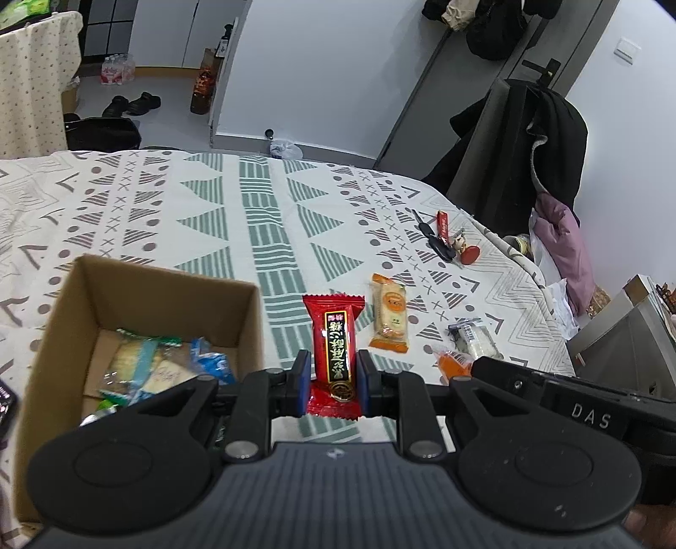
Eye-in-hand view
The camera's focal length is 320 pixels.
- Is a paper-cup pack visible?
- no
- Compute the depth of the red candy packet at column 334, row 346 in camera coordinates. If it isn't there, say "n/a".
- 15.4 centimetres
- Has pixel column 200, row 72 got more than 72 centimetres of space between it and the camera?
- yes
